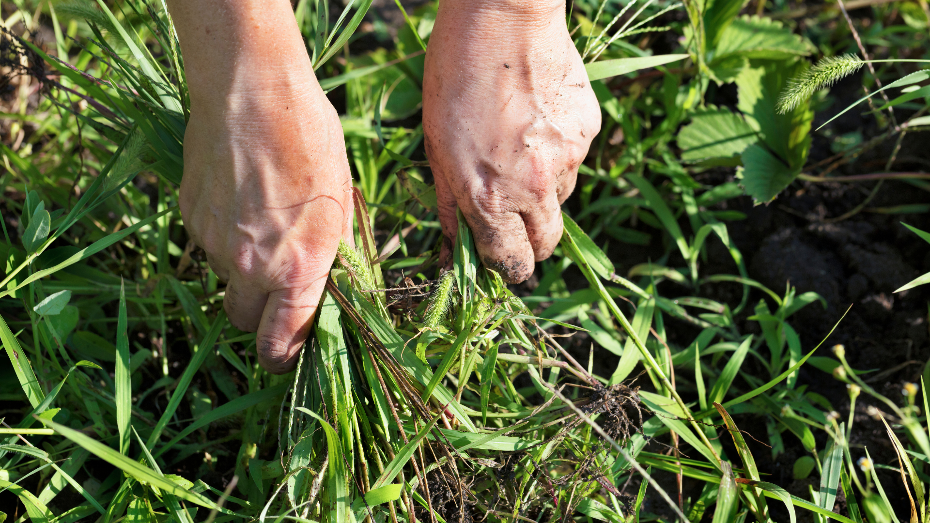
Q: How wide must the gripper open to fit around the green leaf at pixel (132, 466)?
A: 0.008 metres
